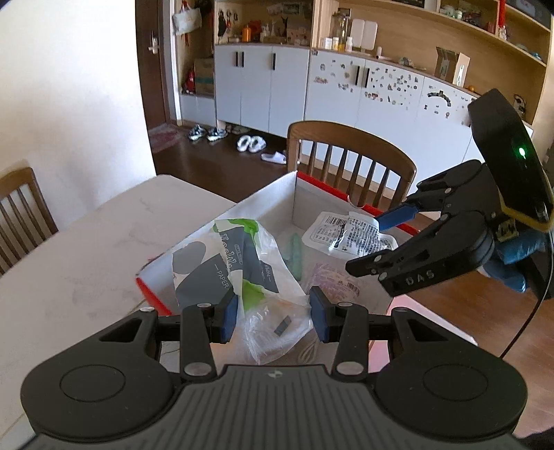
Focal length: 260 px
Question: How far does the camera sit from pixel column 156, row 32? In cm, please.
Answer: 182 cm.

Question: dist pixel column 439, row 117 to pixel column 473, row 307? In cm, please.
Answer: 119 cm.

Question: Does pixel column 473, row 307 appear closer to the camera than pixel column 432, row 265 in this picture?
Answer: No.

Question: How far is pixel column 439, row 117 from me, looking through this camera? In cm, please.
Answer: 131 cm.

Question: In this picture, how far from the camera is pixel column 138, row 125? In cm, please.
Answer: 100 cm.

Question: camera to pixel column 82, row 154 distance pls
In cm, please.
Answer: 81 cm.

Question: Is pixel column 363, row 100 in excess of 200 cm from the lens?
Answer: No.

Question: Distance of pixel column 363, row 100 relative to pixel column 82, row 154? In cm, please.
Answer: 167 cm.

